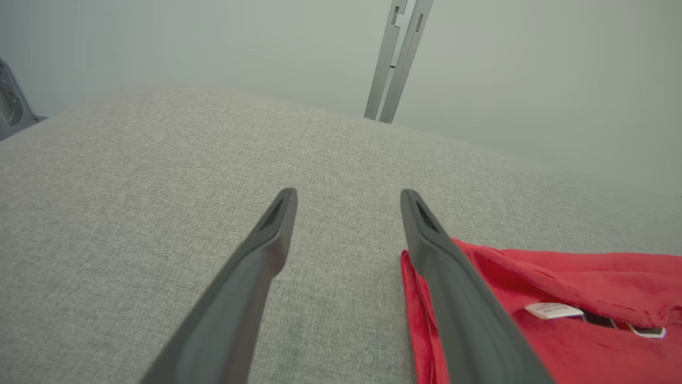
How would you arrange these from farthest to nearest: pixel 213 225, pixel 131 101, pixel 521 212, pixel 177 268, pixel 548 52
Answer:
pixel 548 52, pixel 131 101, pixel 521 212, pixel 213 225, pixel 177 268

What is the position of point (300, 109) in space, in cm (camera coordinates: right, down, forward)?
(-5.9, -11.0, 38.4)

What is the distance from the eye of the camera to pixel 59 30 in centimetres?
59.9

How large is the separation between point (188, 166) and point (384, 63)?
52.1 centimetres

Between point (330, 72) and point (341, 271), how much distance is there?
56.1 cm

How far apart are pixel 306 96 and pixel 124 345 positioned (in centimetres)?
62.6

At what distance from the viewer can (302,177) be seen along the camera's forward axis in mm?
251

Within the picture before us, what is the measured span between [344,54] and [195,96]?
371 mm

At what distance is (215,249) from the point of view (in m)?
0.181

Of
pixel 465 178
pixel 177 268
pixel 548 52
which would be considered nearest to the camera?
pixel 177 268

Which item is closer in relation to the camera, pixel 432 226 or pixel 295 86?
pixel 432 226

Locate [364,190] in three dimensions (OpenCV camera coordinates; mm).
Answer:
(23, 6, 252)

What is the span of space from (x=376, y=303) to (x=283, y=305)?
61mm

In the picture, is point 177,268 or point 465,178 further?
point 465,178

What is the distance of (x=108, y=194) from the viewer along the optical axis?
201 mm

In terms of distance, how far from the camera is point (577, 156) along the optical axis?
0.697 metres

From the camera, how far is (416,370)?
0.144 m

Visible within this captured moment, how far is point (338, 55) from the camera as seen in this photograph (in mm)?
608

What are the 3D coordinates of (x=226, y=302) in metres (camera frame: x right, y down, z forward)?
(-0.028, 0.029, 0.063)

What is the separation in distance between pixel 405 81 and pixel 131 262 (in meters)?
0.632

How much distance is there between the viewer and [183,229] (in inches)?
7.40

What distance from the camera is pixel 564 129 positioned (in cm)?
65.7

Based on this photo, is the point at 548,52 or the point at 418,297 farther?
the point at 548,52
